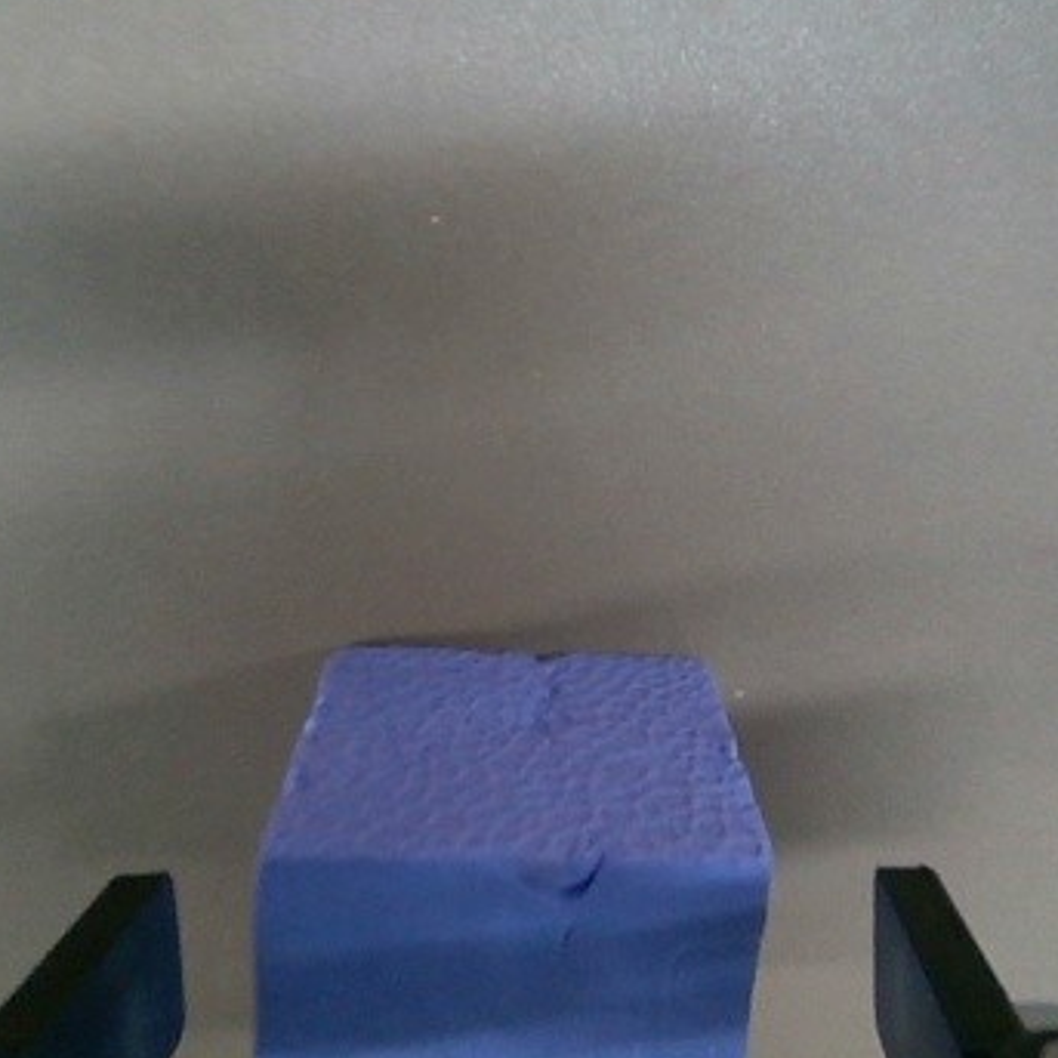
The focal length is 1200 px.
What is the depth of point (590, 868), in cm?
12.0
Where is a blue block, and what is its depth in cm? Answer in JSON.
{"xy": [516, 862], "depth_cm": 11.9}
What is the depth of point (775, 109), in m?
0.154
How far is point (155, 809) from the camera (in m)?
0.175
